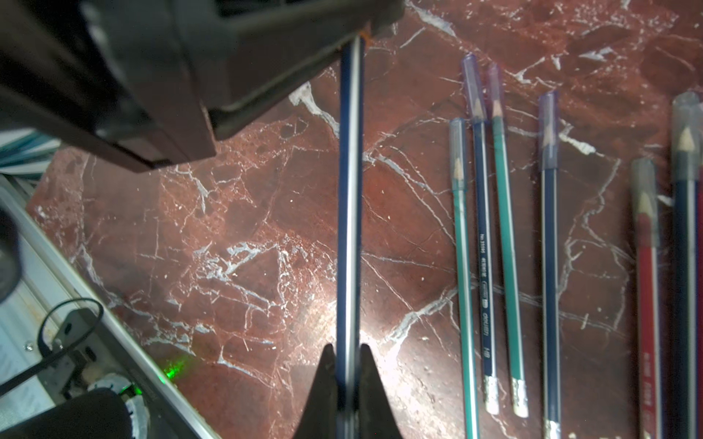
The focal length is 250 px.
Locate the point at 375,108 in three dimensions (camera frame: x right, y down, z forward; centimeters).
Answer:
(2.3, -7.7, 18.8)

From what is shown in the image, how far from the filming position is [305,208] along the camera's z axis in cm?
19.4

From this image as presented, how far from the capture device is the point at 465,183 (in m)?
0.161

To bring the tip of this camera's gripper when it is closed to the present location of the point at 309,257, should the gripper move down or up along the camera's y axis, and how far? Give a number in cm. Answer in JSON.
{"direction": "up", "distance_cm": 2.1}

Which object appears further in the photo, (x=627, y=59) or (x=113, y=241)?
(x=113, y=241)

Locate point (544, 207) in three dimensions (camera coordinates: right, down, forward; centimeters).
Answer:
(12.1, -0.5, 15.1)

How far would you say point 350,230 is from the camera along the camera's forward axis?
3.25 inches

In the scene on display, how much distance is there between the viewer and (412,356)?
16.5 centimetres

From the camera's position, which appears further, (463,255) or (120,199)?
(120,199)

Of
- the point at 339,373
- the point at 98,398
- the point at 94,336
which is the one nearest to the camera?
the point at 339,373

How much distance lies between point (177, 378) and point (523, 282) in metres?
0.272

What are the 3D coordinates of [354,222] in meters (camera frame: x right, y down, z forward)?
(0.003, 0.002, 0.083)

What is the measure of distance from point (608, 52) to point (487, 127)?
8.2cm

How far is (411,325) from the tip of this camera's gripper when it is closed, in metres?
0.086

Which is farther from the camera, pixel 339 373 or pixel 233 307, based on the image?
pixel 233 307

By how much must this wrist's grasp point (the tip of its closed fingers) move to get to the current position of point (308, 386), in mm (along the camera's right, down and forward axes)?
(-28, 65, 84)

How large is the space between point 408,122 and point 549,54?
98mm

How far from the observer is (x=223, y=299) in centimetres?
20.3

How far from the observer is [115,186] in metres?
0.244

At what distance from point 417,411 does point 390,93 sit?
208 mm

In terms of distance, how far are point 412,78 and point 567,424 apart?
0.226m

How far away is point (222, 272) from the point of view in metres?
0.206

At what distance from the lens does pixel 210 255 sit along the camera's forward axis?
21.0 centimetres

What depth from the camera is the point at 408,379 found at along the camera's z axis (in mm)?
164

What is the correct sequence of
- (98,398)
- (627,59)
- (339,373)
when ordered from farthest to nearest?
(98,398) > (627,59) > (339,373)

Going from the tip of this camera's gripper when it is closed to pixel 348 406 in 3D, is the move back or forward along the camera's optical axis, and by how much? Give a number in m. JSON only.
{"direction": "back", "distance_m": 0.017}

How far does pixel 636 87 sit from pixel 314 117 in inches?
8.24
